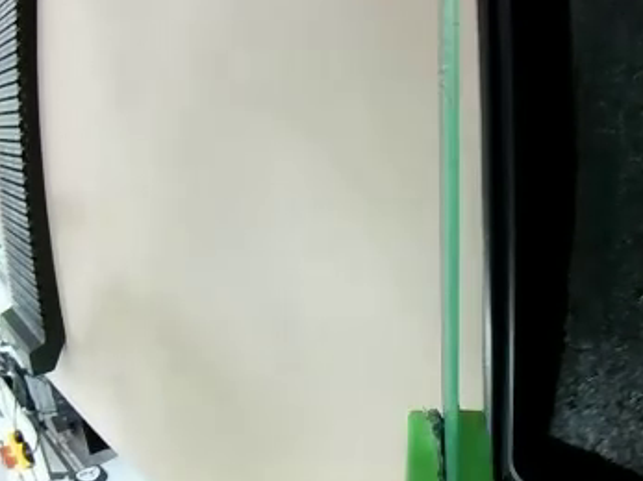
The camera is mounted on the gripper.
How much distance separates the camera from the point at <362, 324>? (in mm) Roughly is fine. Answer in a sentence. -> Measured from the camera, the point at <362, 324> is 288 mm away.
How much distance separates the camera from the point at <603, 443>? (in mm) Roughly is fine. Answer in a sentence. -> Measured from the camera, the point at <603, 443> is 187 mm away.
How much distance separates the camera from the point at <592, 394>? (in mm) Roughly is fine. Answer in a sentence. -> Measured from the camera, the point at <592, 394> is 188 mm away.
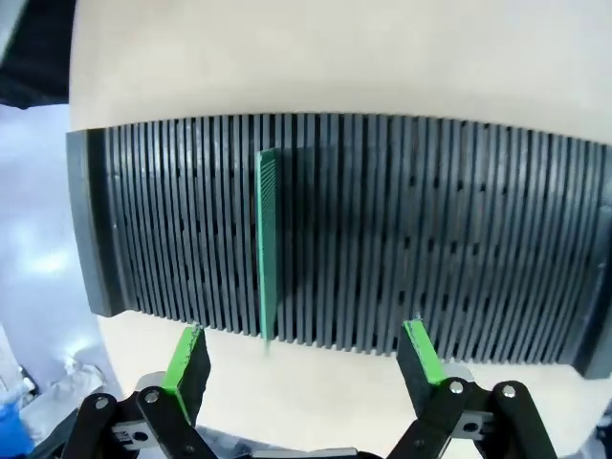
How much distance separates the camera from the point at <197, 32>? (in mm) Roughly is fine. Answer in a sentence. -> Measured from the camera, the point at <197, 32> is 243 mm away.
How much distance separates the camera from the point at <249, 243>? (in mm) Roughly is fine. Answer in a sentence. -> Measured from the camera, the point at <249, 243> is 255 mm away.
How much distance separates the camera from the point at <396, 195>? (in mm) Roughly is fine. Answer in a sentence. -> Measured from the camera, the point at <396, 195> is 220 mm away.
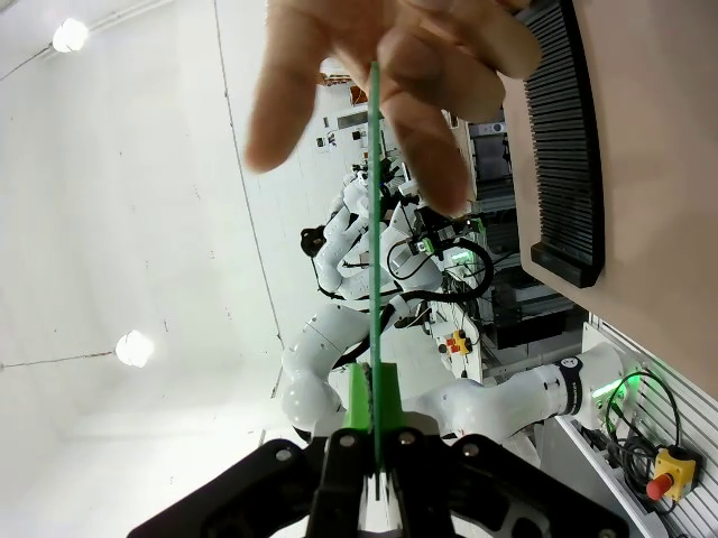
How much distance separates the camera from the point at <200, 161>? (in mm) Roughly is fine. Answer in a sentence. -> Measured from the camera, the point at <200, 161> is 4432 mm away.
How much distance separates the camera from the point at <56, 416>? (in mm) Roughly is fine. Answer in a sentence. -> Measured from the camera, the point at <56, 416> is 4184 mm away.
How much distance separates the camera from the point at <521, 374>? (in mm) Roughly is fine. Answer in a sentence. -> Measured from the camera, the point at <521, 374> is 771 mm away.
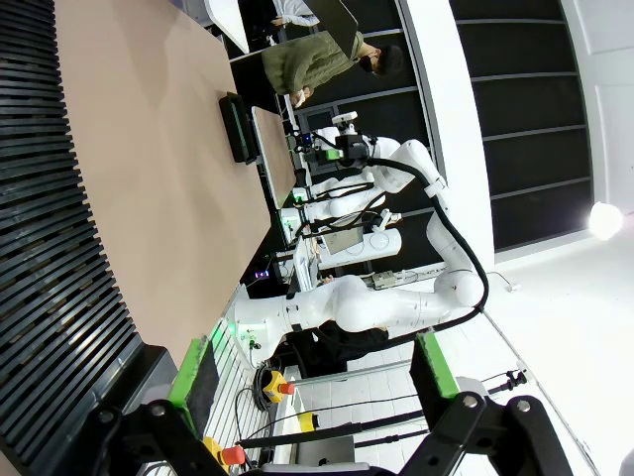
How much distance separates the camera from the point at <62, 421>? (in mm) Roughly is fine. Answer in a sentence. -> Measured from the camera, the point at <62, 421> is 175 mm away.
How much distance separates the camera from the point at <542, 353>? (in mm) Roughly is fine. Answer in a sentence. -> Measured from the camera, the point at <542, 353> is 3006 mm away.
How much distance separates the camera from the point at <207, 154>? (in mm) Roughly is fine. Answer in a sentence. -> Measured from the camera, the point at <207, 154> is 672 mm away.
